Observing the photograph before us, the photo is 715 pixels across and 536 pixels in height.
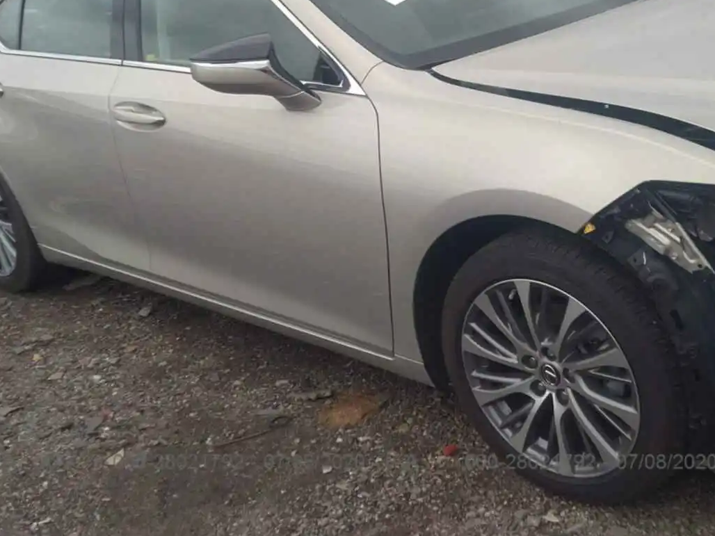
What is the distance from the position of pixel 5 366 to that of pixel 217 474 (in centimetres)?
141

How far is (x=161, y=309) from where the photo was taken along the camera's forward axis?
4400mm

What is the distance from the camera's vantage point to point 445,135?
8.39ft

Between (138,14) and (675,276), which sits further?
(138,14)

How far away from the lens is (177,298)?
12.0ft

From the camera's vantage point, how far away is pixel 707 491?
2578 mm

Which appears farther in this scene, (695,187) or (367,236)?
(367,236)

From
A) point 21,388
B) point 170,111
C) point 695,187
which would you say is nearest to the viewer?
point 695,187

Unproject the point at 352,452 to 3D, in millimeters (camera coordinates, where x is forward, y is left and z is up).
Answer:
(3098, 12, -576)

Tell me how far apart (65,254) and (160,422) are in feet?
3.43

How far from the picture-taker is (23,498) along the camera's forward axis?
3240mm

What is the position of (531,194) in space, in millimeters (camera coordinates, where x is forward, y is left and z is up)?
(2344, -424, 180)

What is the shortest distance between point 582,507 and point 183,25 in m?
2.05

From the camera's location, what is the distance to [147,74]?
11.2 ft

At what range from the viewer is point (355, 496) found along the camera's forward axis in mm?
2890

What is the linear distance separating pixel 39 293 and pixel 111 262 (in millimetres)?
968

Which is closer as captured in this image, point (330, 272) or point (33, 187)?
point (330, 272)

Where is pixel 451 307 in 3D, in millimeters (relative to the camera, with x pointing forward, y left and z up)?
(2638, -255, -107)

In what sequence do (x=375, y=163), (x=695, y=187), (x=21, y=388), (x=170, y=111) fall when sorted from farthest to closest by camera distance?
(x=21, y=388)
(x=170, y=111)
(x=375, y=163)
(x=695, y=187)

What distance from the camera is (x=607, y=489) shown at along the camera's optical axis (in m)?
2.51

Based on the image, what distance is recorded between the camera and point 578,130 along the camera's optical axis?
91.8 inches

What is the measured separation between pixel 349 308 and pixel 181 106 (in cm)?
91

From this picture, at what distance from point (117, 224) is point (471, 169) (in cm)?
172
